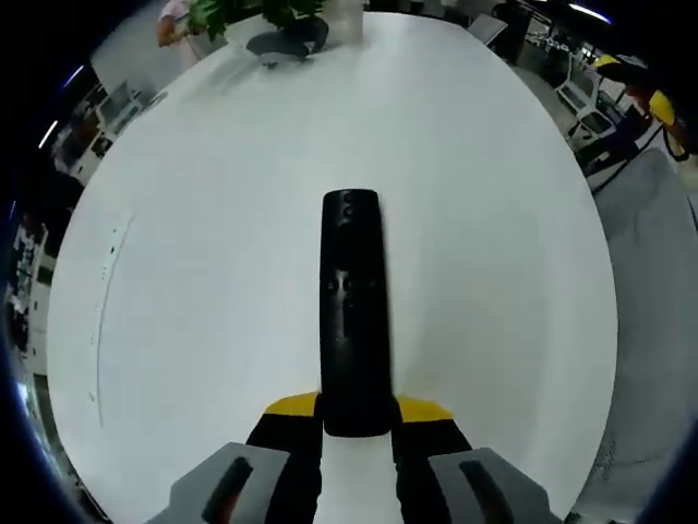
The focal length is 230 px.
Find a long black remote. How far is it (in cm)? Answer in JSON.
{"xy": [357, 401], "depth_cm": 10.2}
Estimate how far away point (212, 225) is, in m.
0.162
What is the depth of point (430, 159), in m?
0.173
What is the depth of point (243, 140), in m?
0.192
